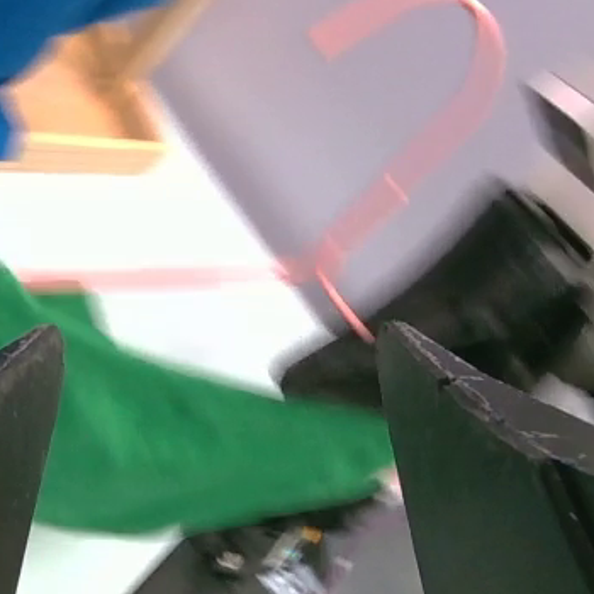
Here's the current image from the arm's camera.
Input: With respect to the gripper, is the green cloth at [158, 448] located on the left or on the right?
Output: The answer is left.
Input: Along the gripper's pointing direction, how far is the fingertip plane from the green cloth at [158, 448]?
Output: 1.6 in more.
